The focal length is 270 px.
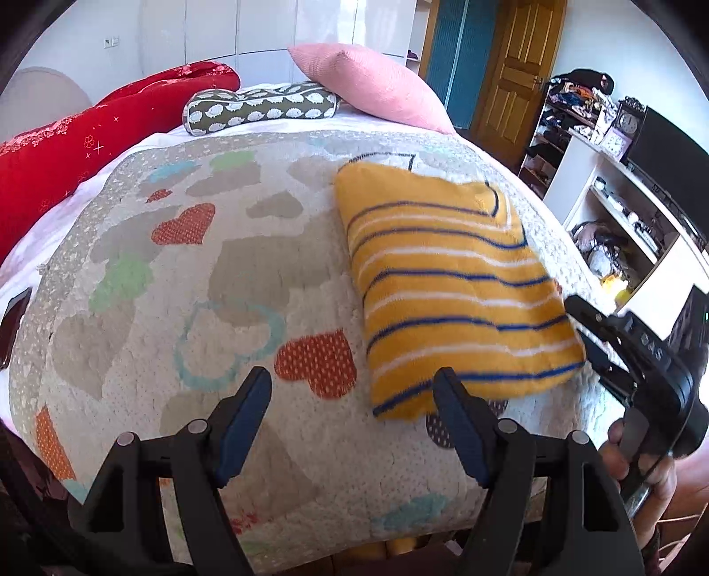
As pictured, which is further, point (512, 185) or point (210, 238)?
point (512, 185)

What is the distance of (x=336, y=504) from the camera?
0.476 ft

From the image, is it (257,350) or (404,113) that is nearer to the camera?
(257,350)

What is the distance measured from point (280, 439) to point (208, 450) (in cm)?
10.7

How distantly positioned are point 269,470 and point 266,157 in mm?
461

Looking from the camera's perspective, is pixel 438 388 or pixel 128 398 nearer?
pixel 438 388

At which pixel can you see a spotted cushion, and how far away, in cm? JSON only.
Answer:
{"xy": [262, 107], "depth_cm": 53.0}

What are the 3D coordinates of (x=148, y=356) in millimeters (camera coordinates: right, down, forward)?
(-170, 49, 177)

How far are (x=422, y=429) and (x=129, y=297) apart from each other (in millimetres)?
298

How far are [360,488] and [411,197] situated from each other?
24.7 cm

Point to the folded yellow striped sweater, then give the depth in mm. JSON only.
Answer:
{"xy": [448, 284], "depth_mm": 183}

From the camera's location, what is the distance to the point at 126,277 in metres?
0.231

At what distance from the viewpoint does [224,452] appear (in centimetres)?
6.4

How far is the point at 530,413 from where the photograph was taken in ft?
0.587

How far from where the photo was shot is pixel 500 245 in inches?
8.77

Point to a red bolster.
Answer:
(80, 146)

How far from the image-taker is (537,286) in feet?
0.663

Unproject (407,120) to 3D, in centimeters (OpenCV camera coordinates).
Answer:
(14.7, -47.5, 60.6)

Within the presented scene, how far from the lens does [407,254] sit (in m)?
0.196

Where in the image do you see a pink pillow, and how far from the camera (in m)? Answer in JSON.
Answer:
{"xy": [372, 87], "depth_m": 0.472}

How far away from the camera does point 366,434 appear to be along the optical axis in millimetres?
167

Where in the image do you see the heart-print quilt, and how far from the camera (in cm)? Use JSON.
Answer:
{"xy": [200, 288], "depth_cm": 23.2}
